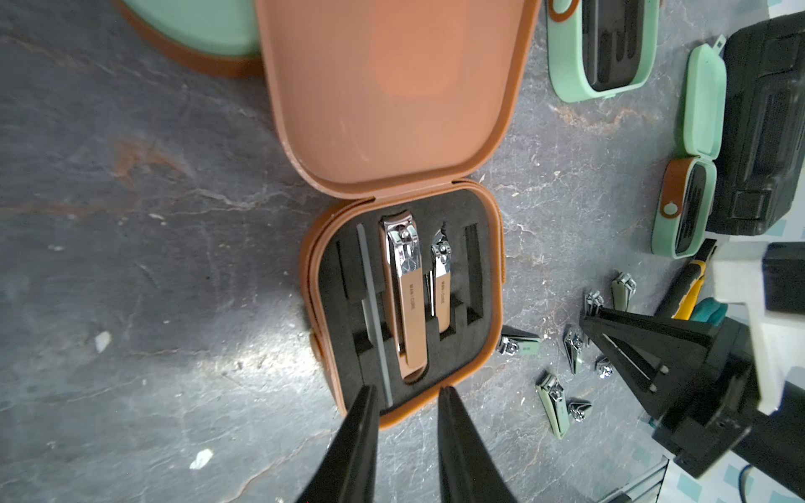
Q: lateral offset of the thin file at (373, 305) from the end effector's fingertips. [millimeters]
15 millimeters left

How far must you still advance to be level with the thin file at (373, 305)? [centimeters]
4.2 centimeters

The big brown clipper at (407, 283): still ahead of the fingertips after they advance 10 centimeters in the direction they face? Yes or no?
No

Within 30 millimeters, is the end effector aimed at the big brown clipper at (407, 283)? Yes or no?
Yes

